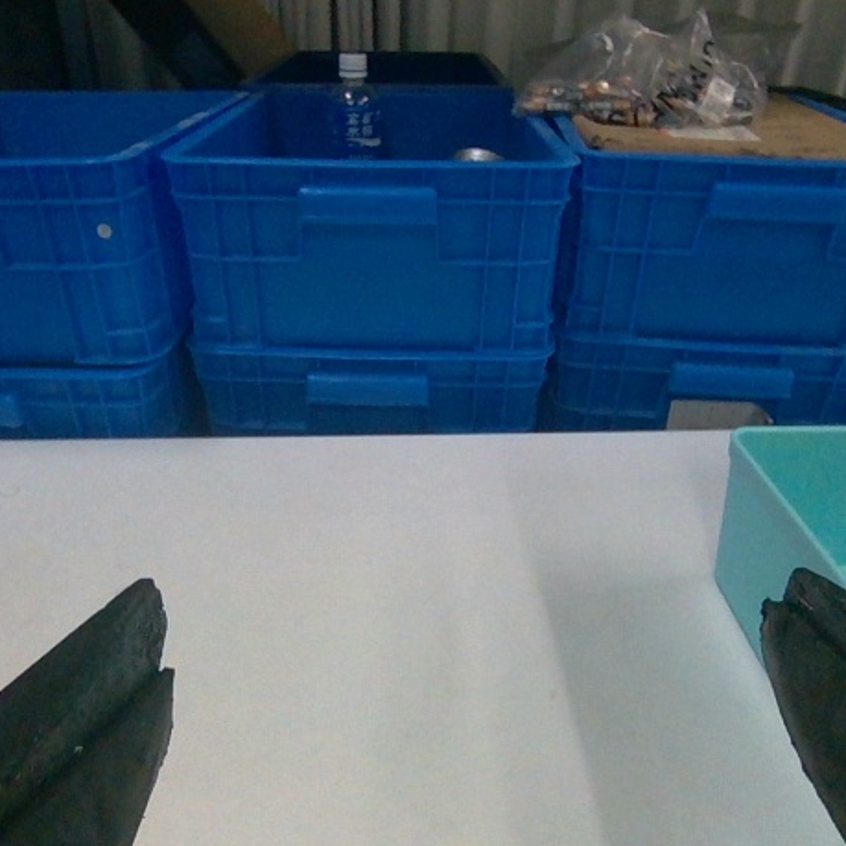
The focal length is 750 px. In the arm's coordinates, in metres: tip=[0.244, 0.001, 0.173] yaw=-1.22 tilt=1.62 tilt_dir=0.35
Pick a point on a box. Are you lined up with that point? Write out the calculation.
Box: pixel (780, 513)
Spot straight below the gripper: below the picture
Offset right in the picture ≈ 0.178 m
Offset up in the picture ≈ 0.228 m
Picture right, in the arm's axes = (cos(yaw), sin(yaw)) = (cos(-1.22), sin(-1.22)) = (0.344, -0.939)
Picture up, in the arm's axes = (-sin(yaw), cos(yaw)) = (0.939, 0.344)
Move = offset right · picture right + offset up · picture up = 0.178 · (0.344, -0.939) + 0.228 · (0.939, 0.344) = (0.275, -0.089) m
Target = tip + move = (0.244, 0.001) + (0.275, -0.089) = (0.519, -0.088) m
Length of the move = √(0.275² + (-0.089)²) = 0.289 m
Lined up (within 0.02 m)? 0.289 ≥ 0.02, so no
